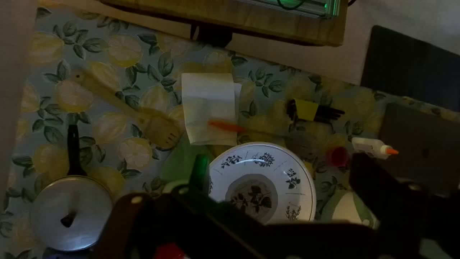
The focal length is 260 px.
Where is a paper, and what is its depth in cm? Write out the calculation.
Location: (211, 91)
Edges: (210, 144), (211, 73)
Apparent size = sqrt((211 - 210)**2 + (144 - 73)**2) = 71 px
Real size ~ 17.7 cm
Depth = focal length * real size / apparent size = 260 * 17.7 / 71 = 64.8 cm
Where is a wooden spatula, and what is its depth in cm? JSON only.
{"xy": [160, 130], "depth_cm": 64.5}
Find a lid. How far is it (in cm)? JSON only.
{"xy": [70, 210], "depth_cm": 54.8}
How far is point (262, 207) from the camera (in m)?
0.631
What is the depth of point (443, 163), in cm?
85.8
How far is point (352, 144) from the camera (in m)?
0.776
